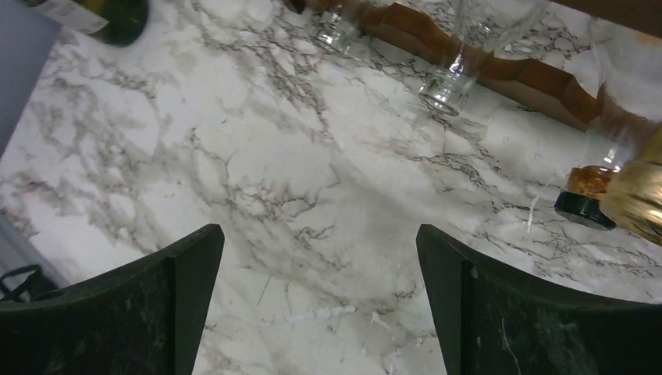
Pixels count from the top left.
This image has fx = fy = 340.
To be level with the wine bottle, the gripper must still advance 10.0 inches.
Seen from the wrist camera, the wine bottle is offset from the fingertips by 8.3 inches to the left.
